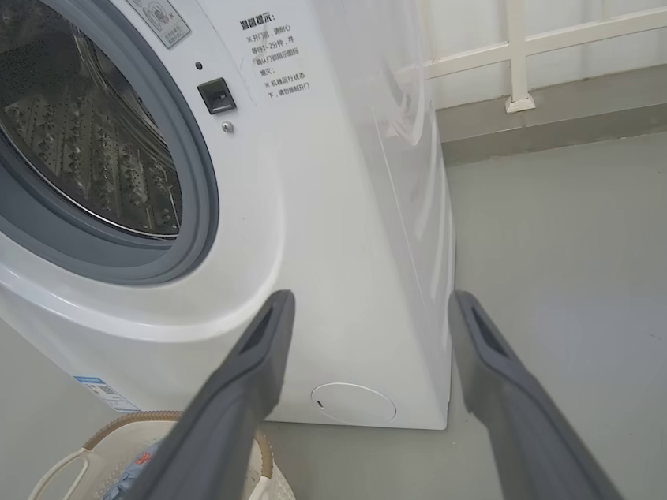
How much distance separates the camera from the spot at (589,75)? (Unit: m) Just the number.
0.893
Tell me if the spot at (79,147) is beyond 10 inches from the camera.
Yes.
